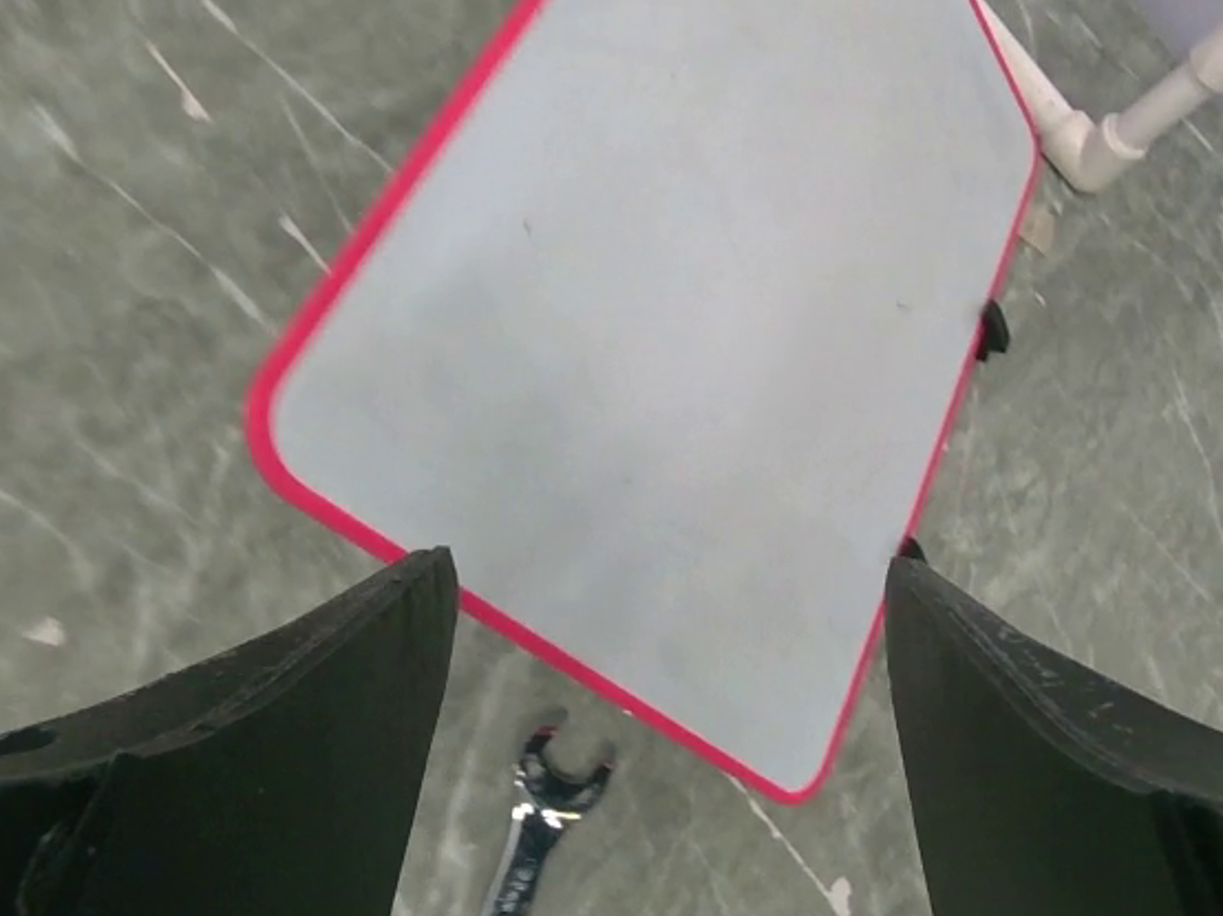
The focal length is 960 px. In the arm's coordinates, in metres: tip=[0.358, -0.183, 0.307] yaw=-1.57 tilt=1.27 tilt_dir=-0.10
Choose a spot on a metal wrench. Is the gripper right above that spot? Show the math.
Metal wrench: pixel (550, 795)
Where the gripper would land: (484, 738)
Offset right in the image ≈ 0.029 m
Offset up in the image ≈ -0.023 m
Image right, in the arm's axes = (cos(yaw), sin(yaw)) = (cos(-1.57), sin(-1.57)) = (0.001, -1.000)
Image up, in the arm's axes = (-sin(yaw), cos(yaw)) = (1.000, 0.001)
Move = offset right × image right + offset up × image up = 0.029 × (0.001, -1.000) + (-0.023) × (1.000, 0.001) = (-0.023, -0.029) m
Goal = tip + move = (0.358, -0.183) + (-0.023, -0.029) = (0.335, -0.212) m
Distance to move = √((-0.023)² + (-0.029)²) = 0.037 m
Lined up (within 0.02 m)? 0.037 ≥ 0.02, so no
